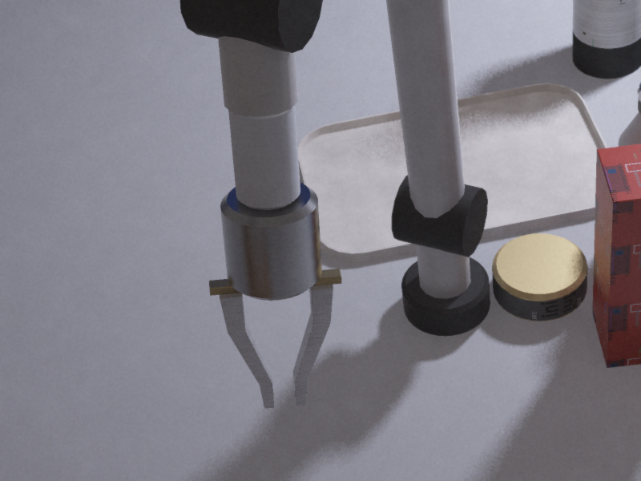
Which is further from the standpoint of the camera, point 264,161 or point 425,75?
point 425,75

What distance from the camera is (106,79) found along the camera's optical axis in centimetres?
161.0

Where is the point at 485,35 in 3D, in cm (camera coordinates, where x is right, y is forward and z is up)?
(18.5, 158.8, 22.9)

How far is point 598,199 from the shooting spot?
1155 millimetres

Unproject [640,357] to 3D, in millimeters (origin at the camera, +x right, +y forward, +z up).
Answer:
(274, 1214, -100)

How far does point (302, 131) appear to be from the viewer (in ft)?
4.929

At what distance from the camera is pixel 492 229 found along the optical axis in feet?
4.423

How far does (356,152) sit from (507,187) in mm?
165

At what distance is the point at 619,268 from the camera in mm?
1138

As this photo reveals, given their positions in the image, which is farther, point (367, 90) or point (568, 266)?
point (367, 90)

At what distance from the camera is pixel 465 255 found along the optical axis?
1.198 meters

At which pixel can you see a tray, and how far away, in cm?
(501, 156), 143.3 cm

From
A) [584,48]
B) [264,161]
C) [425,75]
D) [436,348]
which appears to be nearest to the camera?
[264,161]

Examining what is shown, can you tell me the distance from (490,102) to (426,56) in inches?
17.51

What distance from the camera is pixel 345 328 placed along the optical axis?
129.1 centimetres

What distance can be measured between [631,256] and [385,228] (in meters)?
0.308

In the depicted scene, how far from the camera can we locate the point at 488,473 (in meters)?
1.157

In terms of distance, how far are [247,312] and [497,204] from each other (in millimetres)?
270
